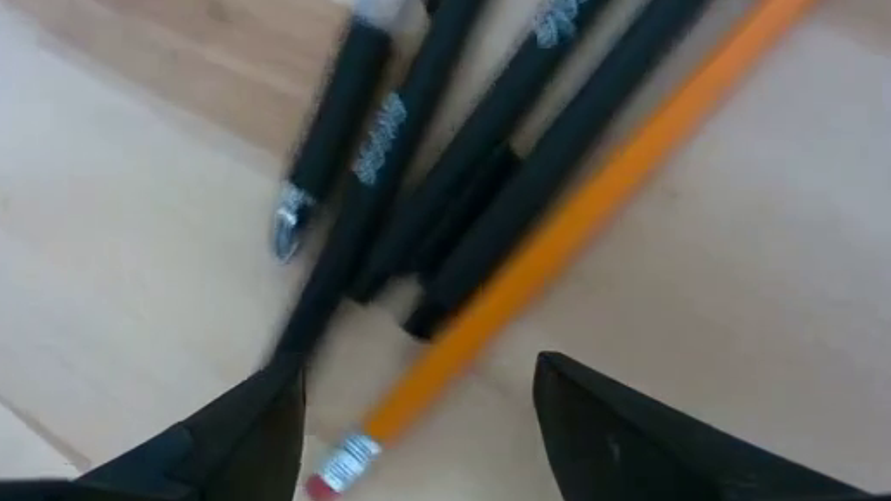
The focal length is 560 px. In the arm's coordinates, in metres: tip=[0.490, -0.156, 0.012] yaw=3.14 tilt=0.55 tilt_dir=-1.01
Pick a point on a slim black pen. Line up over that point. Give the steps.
Slim black pen: at (669, 16)
Spot straight below the gripper: (431, 378)
Offset right in the picture ≈ 0.047 m
Offset up in the picture ≈ 0.066 m
Picture right, in the arm's axes = (cos(yaw), sin(yaw)) = (cos(3.14), sin(3.14)) = (-1.000, 0.002)
Picture up, in the arm's axes = (-sin(yaw), cos(yaw)) = (-0.002, -1.000)
Move = offset right × picture right + offset up × picture up = 0.047 × (-1.000, 0.002) + 0.066 × (-0.002, -1.000) = (-0.047, -0.066) m
Target = tip + move = (0.490, -0.156) + (-0.047, -0.066) = (0.443, -0.222) m
Length of the move = √((-0.047)² + (-0.066)²) = 0.081 m
Lined up before moving (within 0.02 m)? 0.081 ≥ 0.02, so no
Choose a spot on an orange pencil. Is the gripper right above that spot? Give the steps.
Orange pencil: at (575, 223)
Spot straight below the gripper: (431, 378)
Offset right in the picture ≈ 0.029 m
Offset up in the picture ≈ 0.029 m
Picture right, in the arm's axes = (cos(yaw), sin(yaw)) = (cos(3.14), sin(3.14)) = (-1.000, 0.002)
Picture up, in the arm's axes = (-sin(yaw), cos(yaw)) = (-0.002, -1.000)
Move = offset right × picture right + offset up × picture up = 0.029 × (-1.000, 0.002) + 0.029 × (-0.002, -1.000) = (-0.029, -0.029) m
Target = tip + move = (0.490, -0.156) + (-0.029, -0.029) = (0.461, -0.185) m
Length of the move = √((-0.029)² + (-0.029)²) = 0.041 m
Lined up (within 0.02 m)? 0.041 ≥ 0.02, so no
